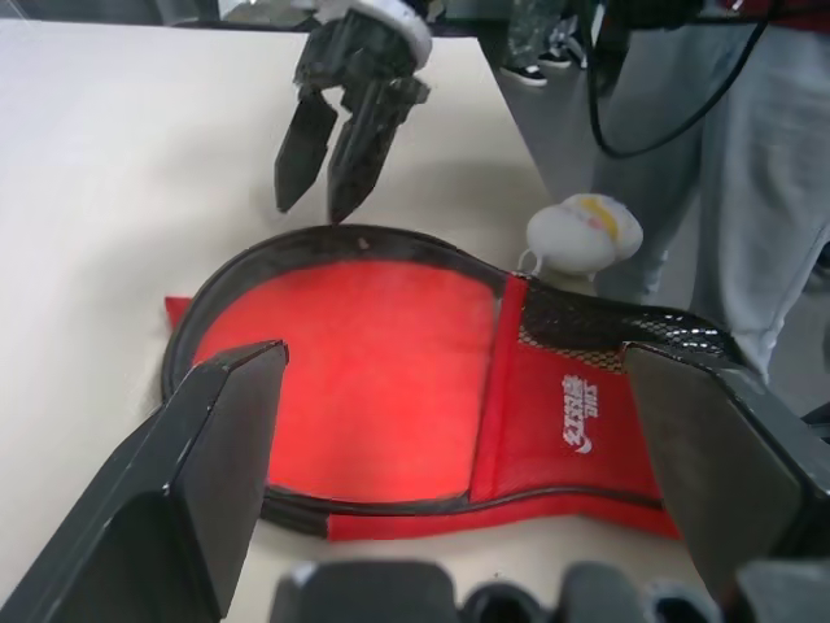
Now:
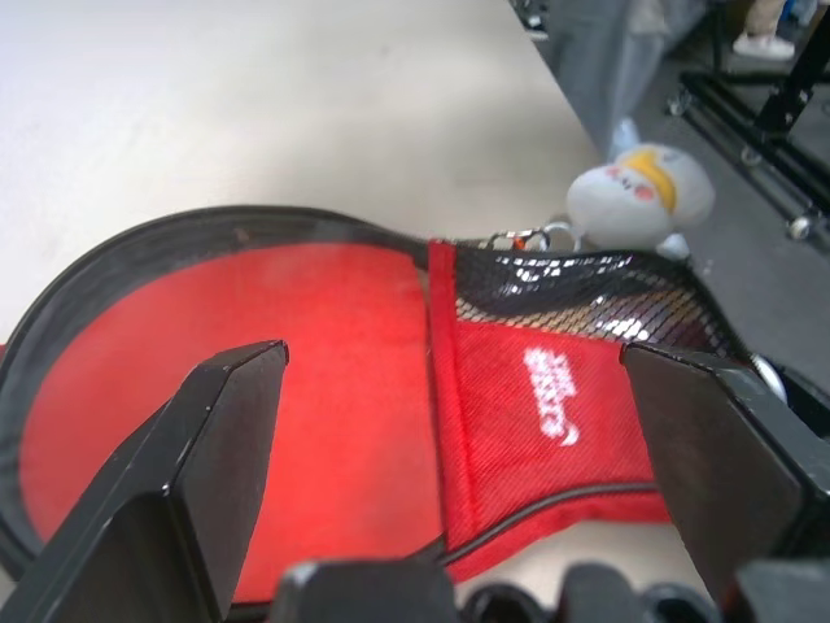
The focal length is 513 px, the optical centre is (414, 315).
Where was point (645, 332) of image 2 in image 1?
hidden
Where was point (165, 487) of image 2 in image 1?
on the gripper
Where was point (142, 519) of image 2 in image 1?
on the gripper
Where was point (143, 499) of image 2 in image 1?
on the gripper
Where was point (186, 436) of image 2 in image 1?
on the gripper
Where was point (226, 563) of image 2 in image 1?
on the gripper
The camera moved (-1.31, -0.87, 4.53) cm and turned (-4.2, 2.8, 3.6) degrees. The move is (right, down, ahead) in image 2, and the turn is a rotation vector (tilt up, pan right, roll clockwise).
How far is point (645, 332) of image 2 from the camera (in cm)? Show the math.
Same point in image 1: hidden, so can't triangulate
Depth ≈ 20.6 cm
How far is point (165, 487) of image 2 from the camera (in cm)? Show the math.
Same point in image 1: it moves with the camera, so can't triangulate
Depth ≈ 5.9 cm
